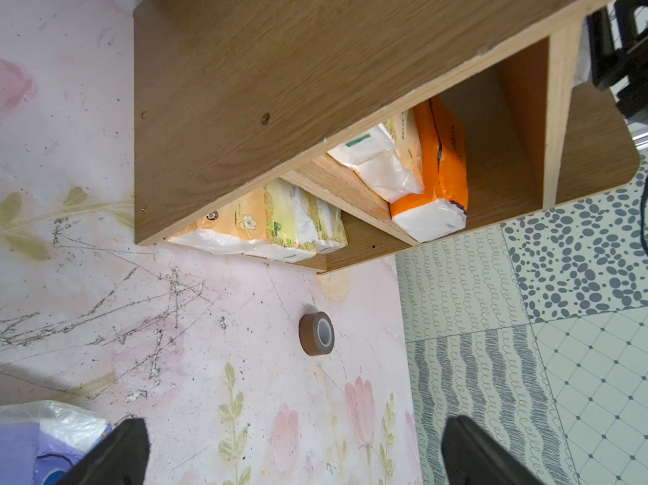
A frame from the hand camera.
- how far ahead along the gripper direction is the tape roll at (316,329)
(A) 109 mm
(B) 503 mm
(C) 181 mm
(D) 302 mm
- D
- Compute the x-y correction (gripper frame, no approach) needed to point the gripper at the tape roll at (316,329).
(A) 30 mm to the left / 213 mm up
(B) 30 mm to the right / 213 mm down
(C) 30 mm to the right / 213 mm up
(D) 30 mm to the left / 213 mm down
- B
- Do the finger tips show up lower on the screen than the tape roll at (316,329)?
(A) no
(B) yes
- B
